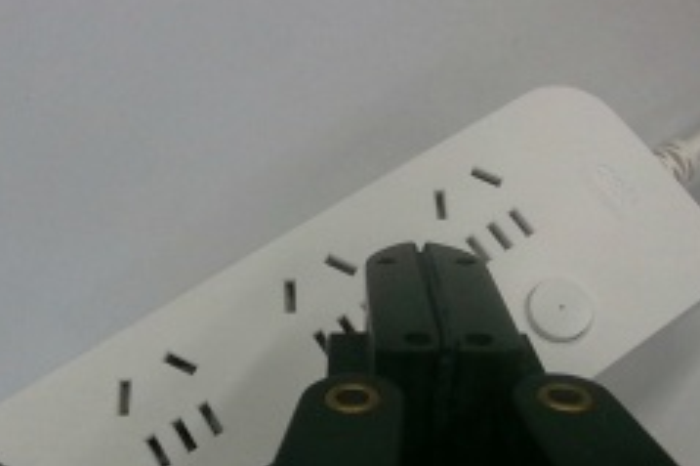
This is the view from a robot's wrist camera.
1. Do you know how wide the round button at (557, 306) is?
around 1.5 cm
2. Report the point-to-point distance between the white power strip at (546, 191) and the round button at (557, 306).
around 3.0 cm
